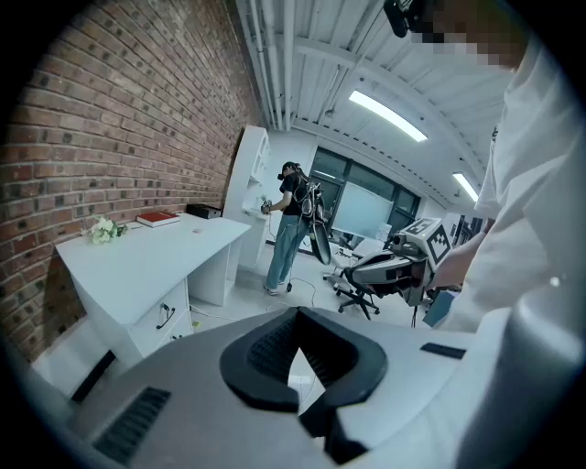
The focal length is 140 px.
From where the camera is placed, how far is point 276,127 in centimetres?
248.2

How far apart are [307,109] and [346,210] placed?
2.433 m

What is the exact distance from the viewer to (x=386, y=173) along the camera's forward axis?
9.955 ft

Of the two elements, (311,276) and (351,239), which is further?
(351,239)

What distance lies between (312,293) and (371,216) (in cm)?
276.8

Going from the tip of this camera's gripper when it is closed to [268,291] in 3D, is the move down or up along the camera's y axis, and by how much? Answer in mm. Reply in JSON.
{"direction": "down", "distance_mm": 583}

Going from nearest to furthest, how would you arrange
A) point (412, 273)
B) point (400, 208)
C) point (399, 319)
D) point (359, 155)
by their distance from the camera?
point (412, 273) < point (399, 319) < point (359, 155) < point (400, 208)

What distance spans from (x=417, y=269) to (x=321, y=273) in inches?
93.98

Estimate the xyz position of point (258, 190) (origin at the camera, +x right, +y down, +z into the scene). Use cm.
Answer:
(-67.4, -86.4, 243.1)

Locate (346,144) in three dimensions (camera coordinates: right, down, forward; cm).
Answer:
(115.3, -210.5, 265.5)

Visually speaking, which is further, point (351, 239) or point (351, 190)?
point (351, 239)

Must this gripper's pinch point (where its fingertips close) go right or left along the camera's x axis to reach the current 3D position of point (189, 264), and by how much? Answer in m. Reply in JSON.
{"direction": "left", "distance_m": 0.414}

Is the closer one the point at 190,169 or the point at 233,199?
the point at 190,169

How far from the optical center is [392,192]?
10.983 ft

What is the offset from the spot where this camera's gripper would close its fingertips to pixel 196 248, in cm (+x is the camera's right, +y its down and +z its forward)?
(-47.5, -0.1, 46.1)

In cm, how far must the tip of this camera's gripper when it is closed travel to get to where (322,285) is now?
212.7

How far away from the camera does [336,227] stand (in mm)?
3431

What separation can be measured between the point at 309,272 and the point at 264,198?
160.5cm

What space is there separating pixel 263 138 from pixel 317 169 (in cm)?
183.8

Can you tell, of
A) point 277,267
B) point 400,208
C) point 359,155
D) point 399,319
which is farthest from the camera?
point 400,208

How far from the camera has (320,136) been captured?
262.8cm

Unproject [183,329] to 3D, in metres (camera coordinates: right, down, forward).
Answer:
(-0.538, 0.442, 0.483)

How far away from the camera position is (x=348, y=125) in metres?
2.200

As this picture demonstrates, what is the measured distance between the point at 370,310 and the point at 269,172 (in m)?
3.151

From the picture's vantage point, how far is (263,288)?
1.606 m

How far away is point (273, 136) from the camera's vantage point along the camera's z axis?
262.0 cm

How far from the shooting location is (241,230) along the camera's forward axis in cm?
105.8
